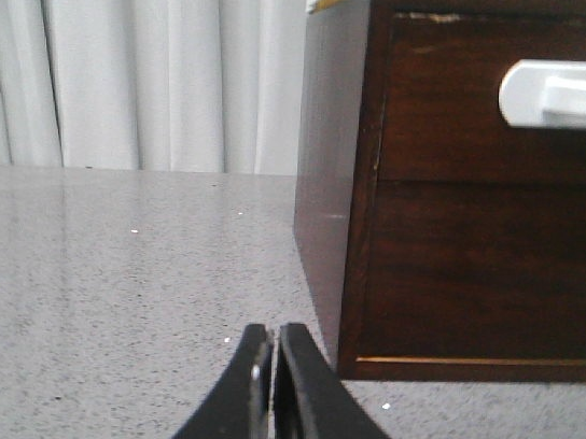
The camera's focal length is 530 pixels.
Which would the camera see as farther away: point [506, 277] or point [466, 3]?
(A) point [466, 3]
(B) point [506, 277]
B
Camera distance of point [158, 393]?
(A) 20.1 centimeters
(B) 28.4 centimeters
B
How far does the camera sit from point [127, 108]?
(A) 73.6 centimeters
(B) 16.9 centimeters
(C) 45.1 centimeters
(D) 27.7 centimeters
A
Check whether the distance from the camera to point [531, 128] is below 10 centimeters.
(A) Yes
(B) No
B
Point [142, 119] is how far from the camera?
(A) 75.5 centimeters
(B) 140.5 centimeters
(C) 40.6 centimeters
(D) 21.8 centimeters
A
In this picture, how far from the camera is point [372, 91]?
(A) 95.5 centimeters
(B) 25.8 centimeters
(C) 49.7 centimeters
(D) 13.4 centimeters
B
